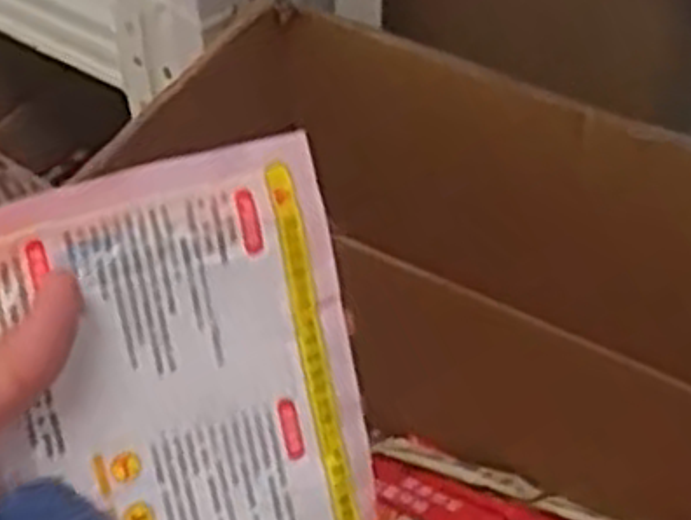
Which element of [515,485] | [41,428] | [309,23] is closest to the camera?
[41,428]

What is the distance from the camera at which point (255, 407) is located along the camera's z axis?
1.164 feet

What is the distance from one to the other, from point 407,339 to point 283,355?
0.614 metres

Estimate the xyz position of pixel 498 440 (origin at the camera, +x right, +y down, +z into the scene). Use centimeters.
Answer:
(12.2, 14.5, 96.0)

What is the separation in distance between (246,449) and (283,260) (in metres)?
0.058

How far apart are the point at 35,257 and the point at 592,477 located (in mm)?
697

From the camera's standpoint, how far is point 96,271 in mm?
332

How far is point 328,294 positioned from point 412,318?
60.9 centimetres

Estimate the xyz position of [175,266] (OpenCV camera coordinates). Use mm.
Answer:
(-48, 2, 340)

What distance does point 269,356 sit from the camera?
35.3 cm

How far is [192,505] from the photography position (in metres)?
0.354

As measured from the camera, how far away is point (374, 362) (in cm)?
96.9

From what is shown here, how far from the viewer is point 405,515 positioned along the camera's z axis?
0.891 m

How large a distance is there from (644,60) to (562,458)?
12.50 inches

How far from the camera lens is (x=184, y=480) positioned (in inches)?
13.87

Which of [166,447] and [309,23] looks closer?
[166,447]

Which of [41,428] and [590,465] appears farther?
[590,465]

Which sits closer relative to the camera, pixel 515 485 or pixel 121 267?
pixel 121 267

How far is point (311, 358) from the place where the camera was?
1.161 ft

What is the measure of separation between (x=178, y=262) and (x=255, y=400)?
0.158 feet

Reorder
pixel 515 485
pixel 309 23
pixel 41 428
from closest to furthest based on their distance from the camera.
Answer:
pixel 41 428 → pixel 309 23 → pixel 515 485

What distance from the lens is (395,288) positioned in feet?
3.129

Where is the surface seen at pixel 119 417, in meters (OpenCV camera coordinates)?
(-0.065, 0.045, 0.343)
